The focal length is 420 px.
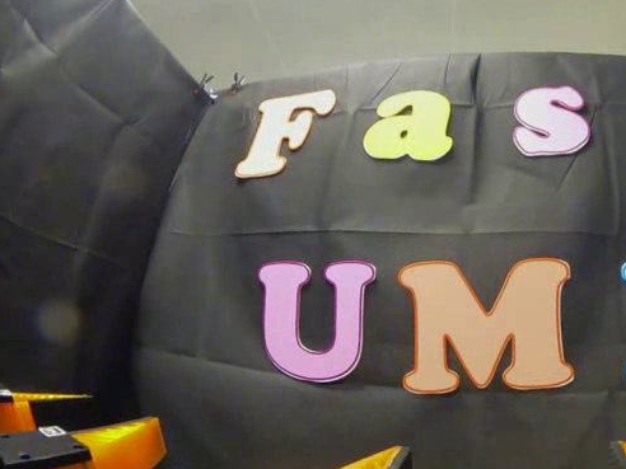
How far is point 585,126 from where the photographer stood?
0.855 metres

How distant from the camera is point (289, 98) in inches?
49.81

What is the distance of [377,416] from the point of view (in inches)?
31.04

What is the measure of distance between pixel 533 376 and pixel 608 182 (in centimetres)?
53.4

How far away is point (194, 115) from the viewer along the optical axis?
1.410m

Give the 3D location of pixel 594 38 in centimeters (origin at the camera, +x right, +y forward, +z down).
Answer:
(152.7, 194.0, -149.7)

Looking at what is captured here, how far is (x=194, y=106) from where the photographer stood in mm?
1410

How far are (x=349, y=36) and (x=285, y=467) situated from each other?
263.5 centimetres

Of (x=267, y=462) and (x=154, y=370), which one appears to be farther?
(x=154, y=370)

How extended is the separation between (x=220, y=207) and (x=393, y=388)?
0.725m

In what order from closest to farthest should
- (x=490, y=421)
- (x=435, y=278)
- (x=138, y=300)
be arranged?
(x=490, y=421) → (x=435, y=278) → (x=138, y=300)

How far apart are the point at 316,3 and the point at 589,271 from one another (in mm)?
2370

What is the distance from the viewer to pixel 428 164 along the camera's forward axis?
3.227ft

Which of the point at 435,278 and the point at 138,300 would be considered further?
the point at 138,300

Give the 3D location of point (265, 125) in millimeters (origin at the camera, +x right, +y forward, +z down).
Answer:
(-169, 1247, -370)

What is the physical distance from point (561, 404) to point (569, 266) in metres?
0.329

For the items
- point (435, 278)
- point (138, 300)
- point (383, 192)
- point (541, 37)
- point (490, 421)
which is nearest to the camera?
point (490, 421)

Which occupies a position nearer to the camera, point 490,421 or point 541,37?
point 490,421

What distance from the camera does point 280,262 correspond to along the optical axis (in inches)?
40.42

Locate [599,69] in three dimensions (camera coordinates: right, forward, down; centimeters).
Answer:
(73.5, 91.6, -58.5)

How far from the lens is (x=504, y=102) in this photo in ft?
3.227

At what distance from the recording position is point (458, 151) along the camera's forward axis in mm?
966

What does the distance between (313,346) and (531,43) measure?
245.0cm
